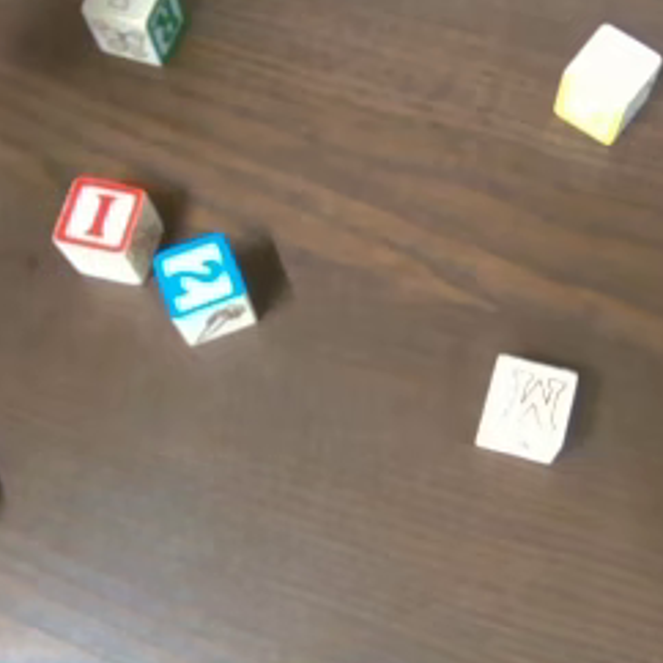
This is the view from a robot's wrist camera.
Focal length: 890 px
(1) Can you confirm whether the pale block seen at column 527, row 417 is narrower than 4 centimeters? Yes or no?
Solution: Yes
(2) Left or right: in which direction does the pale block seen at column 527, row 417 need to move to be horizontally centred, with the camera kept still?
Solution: Left
